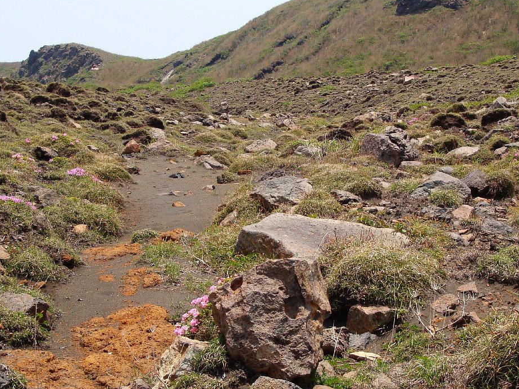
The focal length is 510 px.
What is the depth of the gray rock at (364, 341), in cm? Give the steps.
Endpoints: (348, 339), (376, 337)
Real size ≈ 28.0 cm
Size in the image = sqrt((376 - 348)^2 + (339 - 337)^2) = 28 px
Depth = focal length * real size / size in the image = 510 * 28.0 / 28 = 510.0 cm
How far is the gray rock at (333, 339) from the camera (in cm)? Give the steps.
Endpoints: (334, 327), (334, 355)
Real size ≈ 27.1 cm
Size in the image = 355 - 327 = 28 px
Depth = focal length * real size / size in the image = 510 * 27.1 / 28 = 493.6 cm
